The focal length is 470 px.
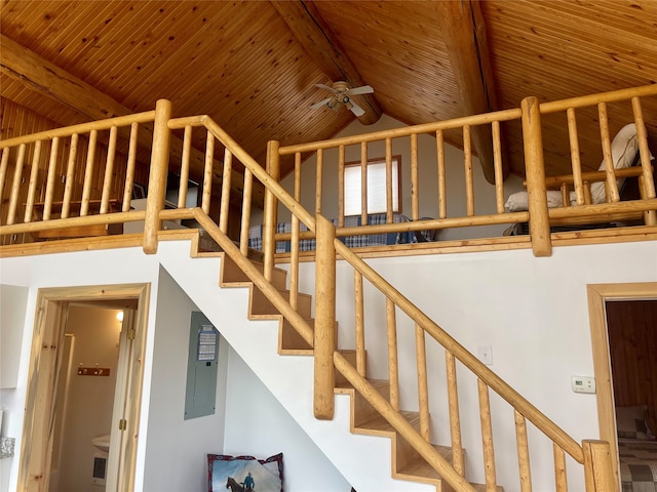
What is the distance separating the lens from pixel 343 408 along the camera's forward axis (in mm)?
2271

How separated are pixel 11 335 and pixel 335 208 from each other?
447 centimetres

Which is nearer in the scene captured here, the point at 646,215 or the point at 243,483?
the point at 646,215

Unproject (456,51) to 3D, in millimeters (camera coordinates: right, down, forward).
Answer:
(967, -1472, 3537)

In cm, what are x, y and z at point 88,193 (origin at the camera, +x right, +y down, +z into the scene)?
(-163, -36, 319)

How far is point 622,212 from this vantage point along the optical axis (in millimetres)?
2652

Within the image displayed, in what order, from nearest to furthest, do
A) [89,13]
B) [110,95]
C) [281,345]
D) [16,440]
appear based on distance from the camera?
[281,345] < [16,440] < [89,13] < [110,95]

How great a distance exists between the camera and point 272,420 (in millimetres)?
3617

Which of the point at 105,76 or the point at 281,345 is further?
the point at 105,76

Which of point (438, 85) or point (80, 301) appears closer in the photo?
point (80, 301)

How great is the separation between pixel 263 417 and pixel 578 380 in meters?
2.25

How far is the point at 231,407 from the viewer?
3729 millimetres

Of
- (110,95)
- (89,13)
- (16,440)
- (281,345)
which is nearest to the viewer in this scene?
(281,345)

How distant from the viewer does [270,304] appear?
288 cm

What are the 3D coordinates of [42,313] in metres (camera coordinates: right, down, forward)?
(-2.04, 0.48, 3.34)

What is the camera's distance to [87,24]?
13.2 ft

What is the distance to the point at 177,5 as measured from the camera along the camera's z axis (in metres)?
4.21

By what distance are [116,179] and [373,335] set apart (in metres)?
3.99

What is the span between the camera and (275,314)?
2.76 m

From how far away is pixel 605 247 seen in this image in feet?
8.70

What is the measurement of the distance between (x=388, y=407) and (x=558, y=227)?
5.55 feet

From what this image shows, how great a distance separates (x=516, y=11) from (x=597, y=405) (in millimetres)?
2612

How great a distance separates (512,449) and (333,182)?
195 inches
